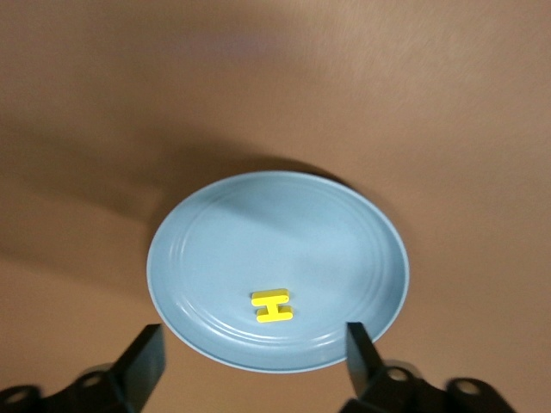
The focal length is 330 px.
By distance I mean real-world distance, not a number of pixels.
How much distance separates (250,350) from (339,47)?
0.839 feet

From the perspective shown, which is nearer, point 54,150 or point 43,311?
point 54,150

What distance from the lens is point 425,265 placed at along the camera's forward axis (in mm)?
267

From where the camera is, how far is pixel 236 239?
253 millimetres

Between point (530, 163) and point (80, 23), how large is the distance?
29.9 centimetres

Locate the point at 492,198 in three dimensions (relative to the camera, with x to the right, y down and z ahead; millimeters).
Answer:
(155, -7, 238)

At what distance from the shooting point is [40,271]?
278mm

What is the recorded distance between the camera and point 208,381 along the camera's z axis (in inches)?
13.55

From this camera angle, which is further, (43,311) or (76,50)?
(43,311)

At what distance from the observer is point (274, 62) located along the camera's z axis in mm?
198

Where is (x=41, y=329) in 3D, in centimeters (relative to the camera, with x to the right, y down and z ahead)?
(-22.3, 11.6, 31.2)

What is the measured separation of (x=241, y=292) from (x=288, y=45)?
19.0cm

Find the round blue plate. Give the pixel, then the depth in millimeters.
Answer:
(344, 237), 249 millimeters

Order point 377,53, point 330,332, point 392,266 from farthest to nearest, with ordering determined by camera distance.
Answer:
point 330,332 → point 392,266 → point 377,53

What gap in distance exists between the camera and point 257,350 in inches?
11.90

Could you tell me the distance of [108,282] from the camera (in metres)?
0.282

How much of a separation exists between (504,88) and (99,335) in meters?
0.382

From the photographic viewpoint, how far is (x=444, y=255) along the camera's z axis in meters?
0.263
